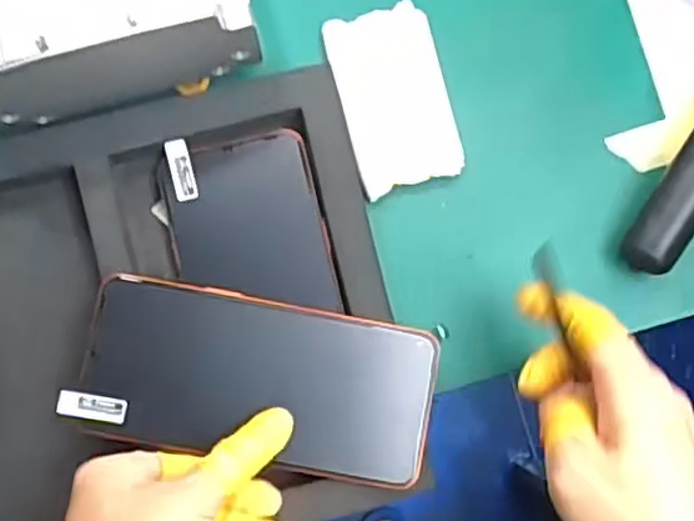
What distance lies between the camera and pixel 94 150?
387mm

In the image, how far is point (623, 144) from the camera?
421mm

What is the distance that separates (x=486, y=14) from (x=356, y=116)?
8.7 cm

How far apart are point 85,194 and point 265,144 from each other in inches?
3.55

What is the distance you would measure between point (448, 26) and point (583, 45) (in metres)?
0.071

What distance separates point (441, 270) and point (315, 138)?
0.319 feet

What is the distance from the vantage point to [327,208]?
389 millimetres

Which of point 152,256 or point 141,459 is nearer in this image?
point 141,459

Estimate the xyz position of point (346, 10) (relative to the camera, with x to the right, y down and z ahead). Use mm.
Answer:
(0, -132, 419)

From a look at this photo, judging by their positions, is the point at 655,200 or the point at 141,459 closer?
the point at 141,459

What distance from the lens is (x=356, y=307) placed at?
0.389 m

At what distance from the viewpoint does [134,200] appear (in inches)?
15.84

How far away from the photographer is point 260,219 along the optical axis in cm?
39.6

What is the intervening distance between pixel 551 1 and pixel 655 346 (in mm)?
740

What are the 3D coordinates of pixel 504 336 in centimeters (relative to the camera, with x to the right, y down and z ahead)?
(8.4, 4.0, 41.2)

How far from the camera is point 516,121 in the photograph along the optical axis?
411mm

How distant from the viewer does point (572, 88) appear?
410 mm

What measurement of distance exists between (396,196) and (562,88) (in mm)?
103

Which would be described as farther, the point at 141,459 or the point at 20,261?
the point at 20,261

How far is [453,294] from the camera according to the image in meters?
0.418

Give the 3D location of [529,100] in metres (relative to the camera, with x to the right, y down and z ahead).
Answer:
(0.096, -0.084, 0.411)
